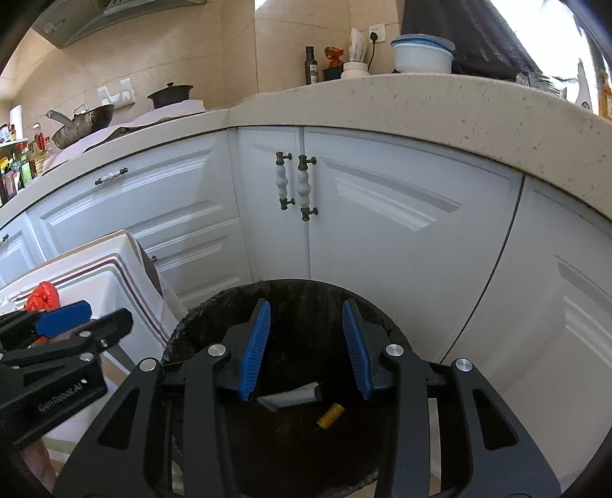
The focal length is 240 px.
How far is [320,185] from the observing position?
38.2 centimetres

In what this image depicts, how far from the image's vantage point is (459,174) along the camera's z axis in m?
0.177

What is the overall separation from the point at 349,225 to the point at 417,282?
0.138 m

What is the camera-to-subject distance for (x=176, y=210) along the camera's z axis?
2.217 ft

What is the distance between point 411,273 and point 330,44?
0.959 meters

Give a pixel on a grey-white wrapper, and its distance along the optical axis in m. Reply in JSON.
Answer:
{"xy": [291, 398], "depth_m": 0.302}

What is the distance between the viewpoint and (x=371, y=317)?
10.34 inches

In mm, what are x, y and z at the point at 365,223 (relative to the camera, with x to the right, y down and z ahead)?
(81, -33, 321)

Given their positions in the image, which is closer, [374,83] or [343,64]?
[374,83]

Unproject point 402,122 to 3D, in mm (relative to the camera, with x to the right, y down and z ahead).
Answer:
(87, -113, 180)

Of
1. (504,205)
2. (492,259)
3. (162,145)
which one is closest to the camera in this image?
(504,205)

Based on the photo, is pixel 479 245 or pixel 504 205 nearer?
pixel 504 205

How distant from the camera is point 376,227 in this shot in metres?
0.305

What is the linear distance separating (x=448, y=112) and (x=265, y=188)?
0.513m

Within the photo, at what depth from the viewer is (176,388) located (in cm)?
6.2

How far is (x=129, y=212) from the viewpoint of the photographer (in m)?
0.583

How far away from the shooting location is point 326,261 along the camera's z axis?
0.453m

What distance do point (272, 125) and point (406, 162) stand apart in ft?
1.089
